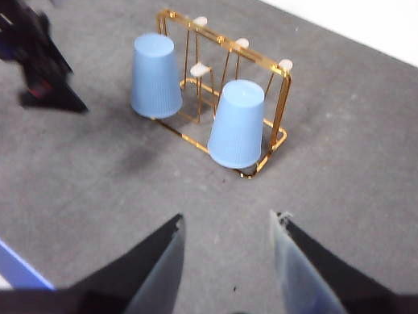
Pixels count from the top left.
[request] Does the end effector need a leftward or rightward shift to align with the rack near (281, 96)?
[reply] Right, judging by the image.
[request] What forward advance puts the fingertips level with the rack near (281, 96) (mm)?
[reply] 378 millimeters.
